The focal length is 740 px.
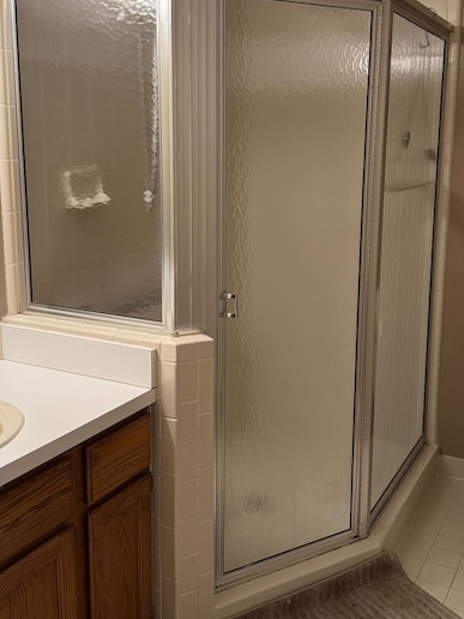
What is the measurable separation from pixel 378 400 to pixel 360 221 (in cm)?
69

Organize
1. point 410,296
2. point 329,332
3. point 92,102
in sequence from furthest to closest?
point 410,296 > point 329,332 > point 92,102

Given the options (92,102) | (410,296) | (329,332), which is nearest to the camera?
(92,102)

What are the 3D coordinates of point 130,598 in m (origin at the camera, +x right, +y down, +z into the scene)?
(-0.27, 0.77, 2.03)

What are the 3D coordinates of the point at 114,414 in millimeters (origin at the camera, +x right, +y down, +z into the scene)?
(-291, 259, 1861)

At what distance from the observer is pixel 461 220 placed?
2.97m

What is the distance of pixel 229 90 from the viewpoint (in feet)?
6.55

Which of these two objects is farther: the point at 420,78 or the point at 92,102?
the point at 420,78

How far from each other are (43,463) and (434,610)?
4.66 feet

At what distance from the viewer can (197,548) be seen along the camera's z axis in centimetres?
215

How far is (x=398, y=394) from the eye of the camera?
114 inches

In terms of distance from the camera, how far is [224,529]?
2270 mm

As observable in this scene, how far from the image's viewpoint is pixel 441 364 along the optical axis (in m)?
3.15

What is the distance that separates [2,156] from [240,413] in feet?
3.37

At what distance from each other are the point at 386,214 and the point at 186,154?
0.84 meters

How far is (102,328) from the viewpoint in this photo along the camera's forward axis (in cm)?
211

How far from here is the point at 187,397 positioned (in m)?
2.03

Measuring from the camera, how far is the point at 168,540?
6.91 feet

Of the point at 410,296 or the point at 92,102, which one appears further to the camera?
the point at 410,296

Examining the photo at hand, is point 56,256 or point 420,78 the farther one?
point 420,78

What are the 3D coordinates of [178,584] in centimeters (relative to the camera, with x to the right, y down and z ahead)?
(-15, 77, 213)

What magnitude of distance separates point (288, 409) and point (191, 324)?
0.52 meters

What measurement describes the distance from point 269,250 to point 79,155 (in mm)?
617
